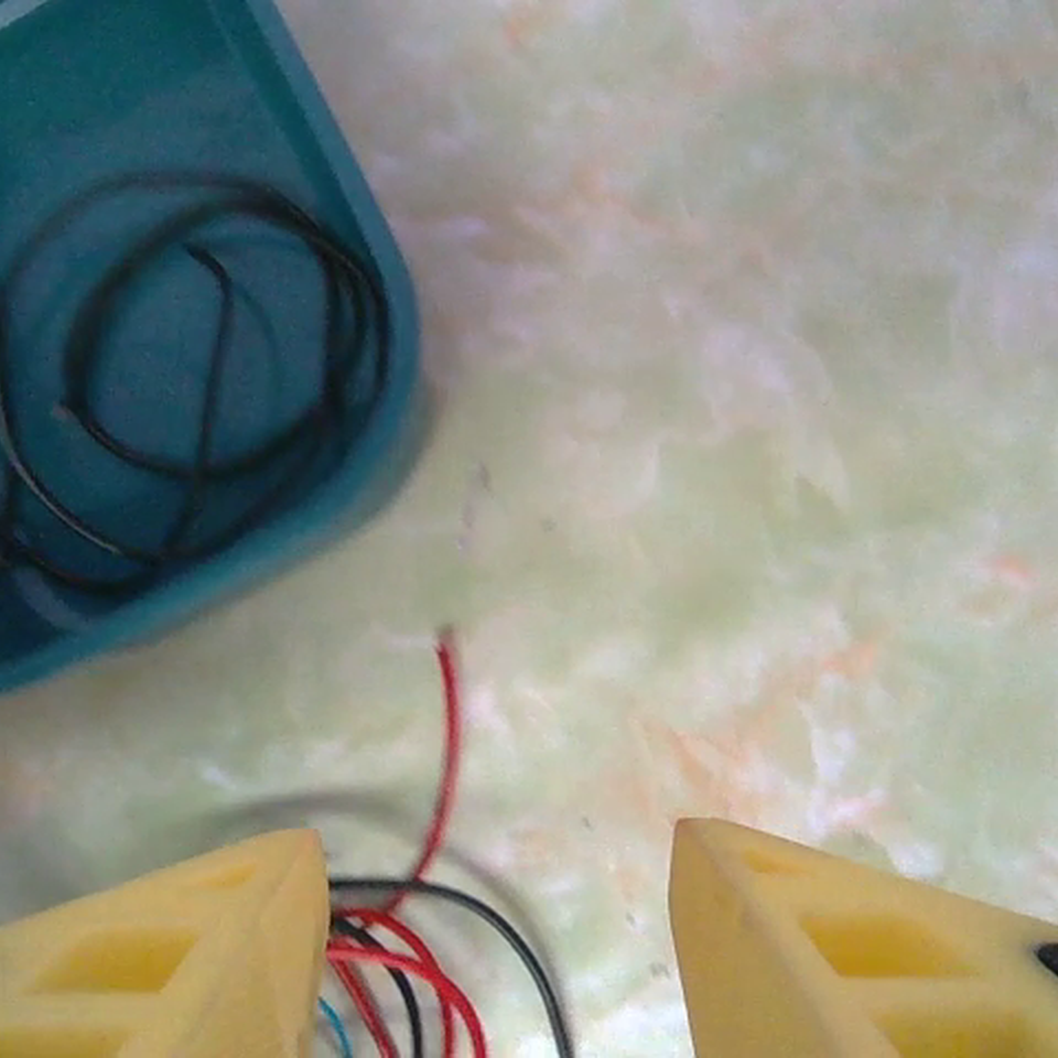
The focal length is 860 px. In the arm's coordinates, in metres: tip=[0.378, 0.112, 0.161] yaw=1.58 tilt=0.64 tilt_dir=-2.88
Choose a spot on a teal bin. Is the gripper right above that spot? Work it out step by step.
Teal bin: at (18, 104)
Where the gripper would land: (594, 756)
Error right in the image ≈ -0.183 m
Error up in the image ≈ 0.217 m
Image right, in the arm's axes = (cos(yaw), sin(yaw)) = (cos(1.58), sin(1.58)) = (-0.009, 1.000)
Image up, in the arm's axes = (-sin(yaw), cos(yaw)) = (-1.000, -0.009)
Move = error right × image right + error up × image up = -0.183 × (-0.009, 1.000) + 0.217 × (-1.000, -0.009) = (-0.215, -0.185) m
Goal = tip + move = (0.378, 0.112) + (-0.215, -0.185) = (0.163, -0.073) m
Length of the move = √((-0.215)² + (-0.185)²) = 0.284 m
Lined up (within 0.02 m)? 0.284 ≥ 0.02, so no
